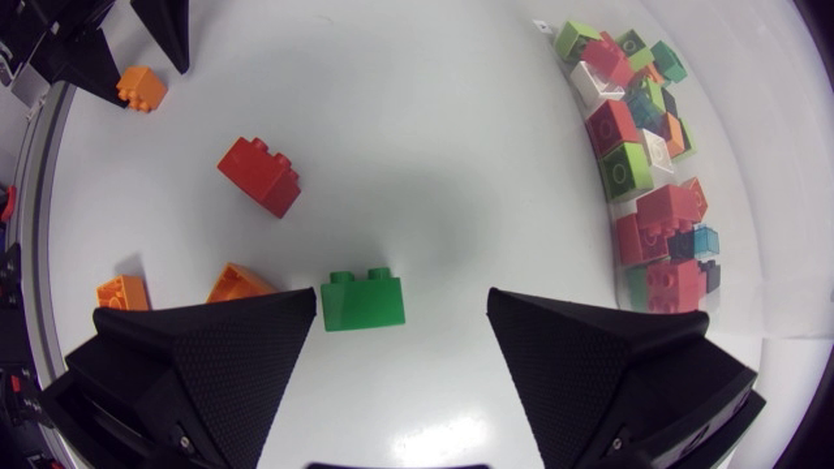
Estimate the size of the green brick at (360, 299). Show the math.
Physical size ≈ 3.1 cm
Opposite edges: (322, 303), (401, 295)
Size in the image = √((401 − 322)² + (303 − 295)²) = 79 px
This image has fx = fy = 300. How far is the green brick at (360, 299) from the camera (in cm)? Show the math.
Distance from the camera = focal length × physical size ÷ size in the image = 300 × 3.1 ÷ 79 = 11.8 cm
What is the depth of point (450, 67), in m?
0.18
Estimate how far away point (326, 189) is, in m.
0.15
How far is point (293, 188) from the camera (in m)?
0.14
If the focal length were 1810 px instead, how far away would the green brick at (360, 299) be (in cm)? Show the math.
Distance from the camera = focal length × physical size ÷ size in the image = 1810 × 3.1 ÷ 79 = 71.0 cm
